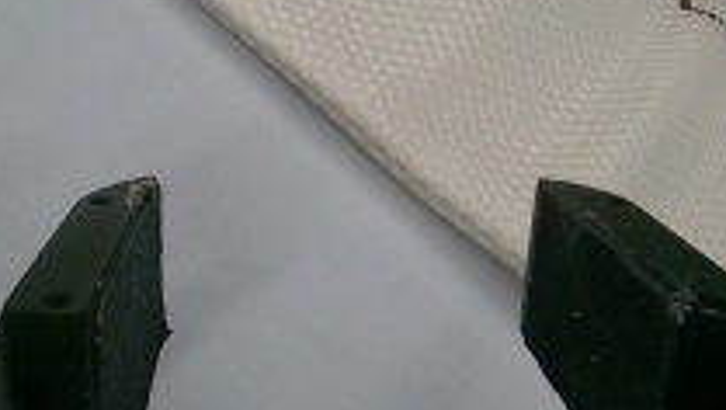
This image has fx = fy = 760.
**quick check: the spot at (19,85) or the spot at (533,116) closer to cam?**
the spot at (19,85)

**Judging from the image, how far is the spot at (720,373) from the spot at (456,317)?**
9.3 cm

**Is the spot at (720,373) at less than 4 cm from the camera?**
no

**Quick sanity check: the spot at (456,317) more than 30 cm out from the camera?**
no

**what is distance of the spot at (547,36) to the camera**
21.6 cm

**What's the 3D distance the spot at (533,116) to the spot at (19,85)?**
12.6 cm

